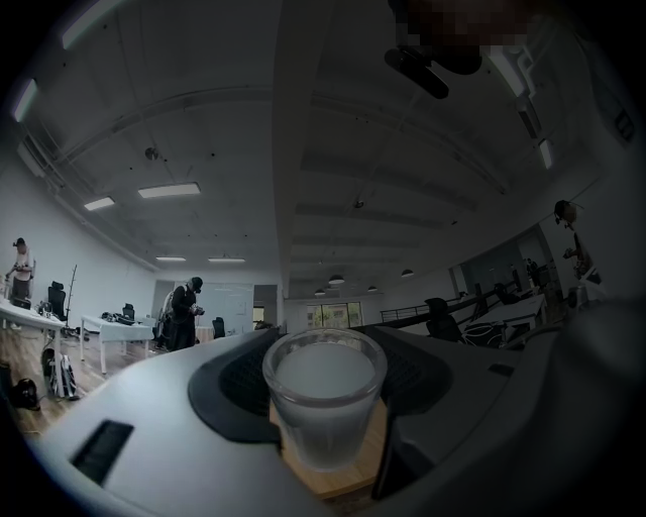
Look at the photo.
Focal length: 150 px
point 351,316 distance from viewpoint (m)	8.0
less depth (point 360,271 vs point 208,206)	point 208,206
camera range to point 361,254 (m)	6.6
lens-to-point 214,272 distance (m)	5.3
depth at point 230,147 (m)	2.1
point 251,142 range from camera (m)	2.1
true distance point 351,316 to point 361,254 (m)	3.7
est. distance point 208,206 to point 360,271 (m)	7.2
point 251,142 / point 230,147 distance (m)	0.4
